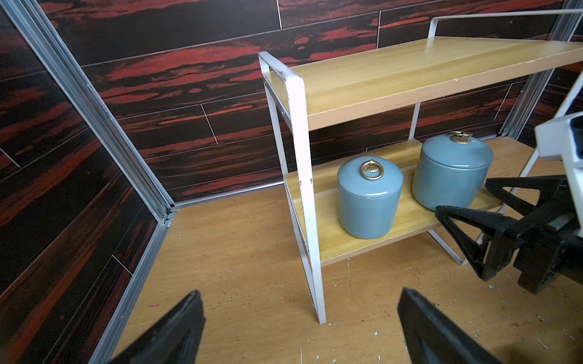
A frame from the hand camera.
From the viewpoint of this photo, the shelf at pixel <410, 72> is 20 cm away.
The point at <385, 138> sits 66 cm from the camera.
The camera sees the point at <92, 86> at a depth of 44 cm.
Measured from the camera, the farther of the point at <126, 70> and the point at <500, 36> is the point at <500, 36>.
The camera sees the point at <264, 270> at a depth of 43 cm.
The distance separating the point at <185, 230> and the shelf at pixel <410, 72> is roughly 60 cm.
